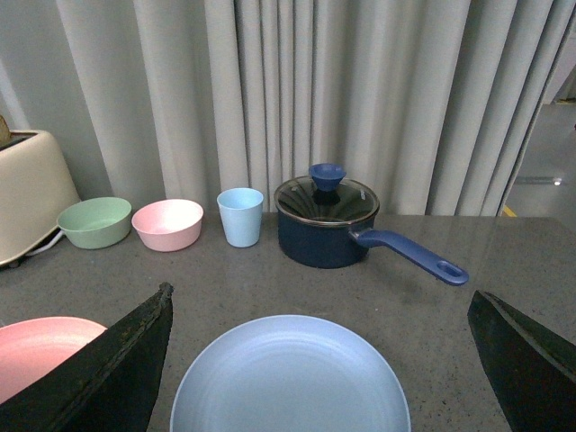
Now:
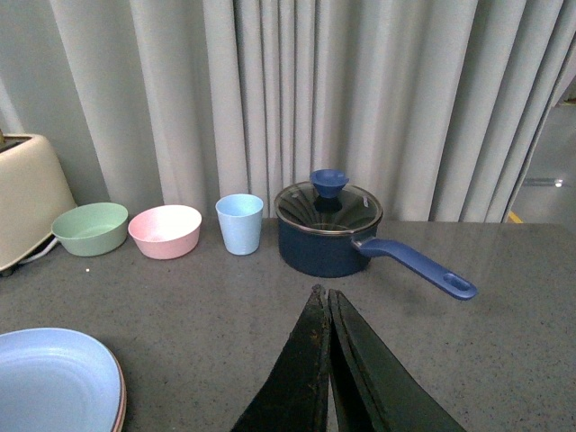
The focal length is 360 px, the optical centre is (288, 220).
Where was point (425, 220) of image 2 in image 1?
[421, 213]
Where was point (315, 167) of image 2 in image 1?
[314, 161]
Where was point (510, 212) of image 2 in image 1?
[505, 207]
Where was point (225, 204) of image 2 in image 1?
[226, 198]
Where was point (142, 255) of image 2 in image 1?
[145, 247]
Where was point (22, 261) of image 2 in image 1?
[28, 253]
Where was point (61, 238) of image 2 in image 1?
[67, 231]
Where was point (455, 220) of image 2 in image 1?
[451, 213]
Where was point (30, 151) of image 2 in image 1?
[35, 147]
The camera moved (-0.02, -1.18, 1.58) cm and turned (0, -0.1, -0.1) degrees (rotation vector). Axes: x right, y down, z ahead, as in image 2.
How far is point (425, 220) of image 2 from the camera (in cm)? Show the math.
Match in image 1: (421, 213)
Lens distortion: small
Without the rotation = (421, 213) rotated by (0, 0.1, 0.1) degrees = (422, 213)
Shift in y = 213 - 220 = -7 px, too small to triangulate
Estimated depth ≈ 70.6 cm
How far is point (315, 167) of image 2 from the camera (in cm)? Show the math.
Match in image 1: (314, 161)
Lens distortion: small
Without the rotation = (314, 161) rotated by (0, 0.1, 0.1) degrees = (315, 161)
Shift in y = 161 - 167 = -6 px, too small to triangulate
Estimated depth ≈ 64.0 cm
